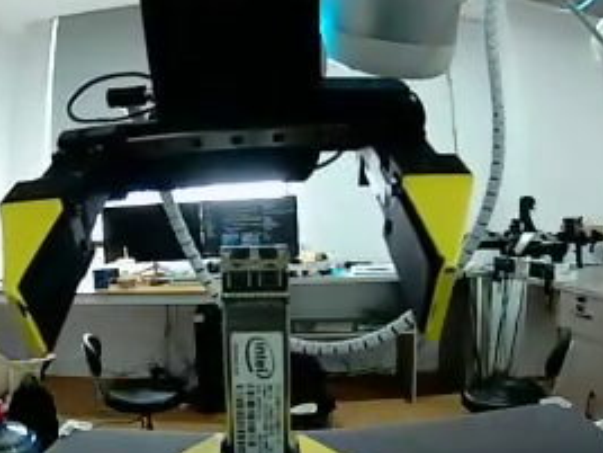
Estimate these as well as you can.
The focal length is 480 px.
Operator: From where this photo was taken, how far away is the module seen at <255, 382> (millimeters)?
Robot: 99 mm.
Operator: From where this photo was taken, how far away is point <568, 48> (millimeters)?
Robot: 2875 mm.
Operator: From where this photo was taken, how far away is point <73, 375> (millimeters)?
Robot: 2844 mm.
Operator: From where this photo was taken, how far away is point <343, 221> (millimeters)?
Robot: 2893 mm.
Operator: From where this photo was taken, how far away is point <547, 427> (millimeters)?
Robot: 504 mm.
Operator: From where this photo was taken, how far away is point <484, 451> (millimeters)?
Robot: 465 mm.
